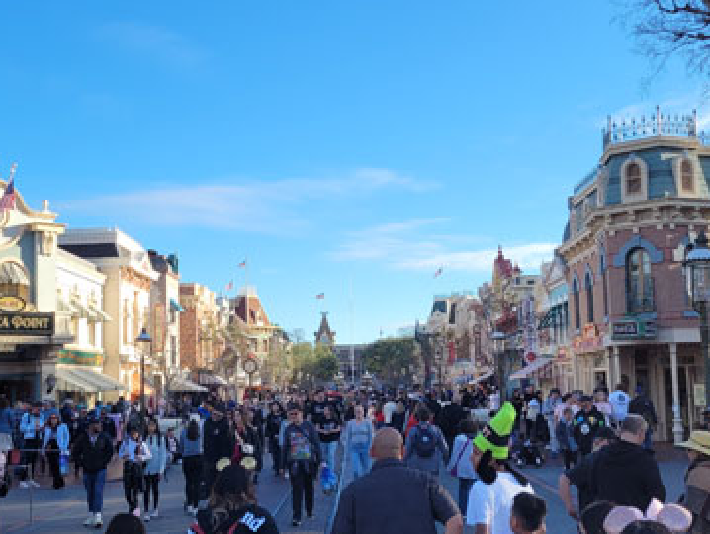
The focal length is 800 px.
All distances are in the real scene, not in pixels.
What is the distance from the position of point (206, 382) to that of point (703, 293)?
165 ft

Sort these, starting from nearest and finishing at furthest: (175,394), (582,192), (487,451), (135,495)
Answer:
1. (487,451)
2. (135,495)
3. (582,192)
4. (175,394)

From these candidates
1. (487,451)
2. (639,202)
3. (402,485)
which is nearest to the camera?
(402,485)

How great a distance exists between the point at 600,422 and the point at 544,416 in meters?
9.80

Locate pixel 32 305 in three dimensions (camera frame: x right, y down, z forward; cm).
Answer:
(-1347, 164, 3348)

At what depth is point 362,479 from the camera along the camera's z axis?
457 centimetres

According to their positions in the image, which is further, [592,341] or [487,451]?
[592,341]

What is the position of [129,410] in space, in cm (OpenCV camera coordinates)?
(-722, 460, 2548)

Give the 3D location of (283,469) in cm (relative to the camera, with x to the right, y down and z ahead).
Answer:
(-177, 505, 1969)

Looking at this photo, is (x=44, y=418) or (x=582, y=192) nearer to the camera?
(x=44, y=418)

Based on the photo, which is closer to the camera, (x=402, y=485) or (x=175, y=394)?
(x=402, y=485)

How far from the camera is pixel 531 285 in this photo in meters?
54.8

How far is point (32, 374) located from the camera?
33902mm

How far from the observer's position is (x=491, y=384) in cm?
5452

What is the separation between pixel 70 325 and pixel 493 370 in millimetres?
31967

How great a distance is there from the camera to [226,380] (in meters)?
59.8

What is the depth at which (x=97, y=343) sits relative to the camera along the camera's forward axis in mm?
40753

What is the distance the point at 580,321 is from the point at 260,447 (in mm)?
18959

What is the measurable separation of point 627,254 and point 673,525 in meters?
26.6

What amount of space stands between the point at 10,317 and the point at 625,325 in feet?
77.5

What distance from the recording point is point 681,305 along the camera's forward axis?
28.2 meters

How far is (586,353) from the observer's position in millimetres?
32459

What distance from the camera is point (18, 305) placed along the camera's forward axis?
3295 cm
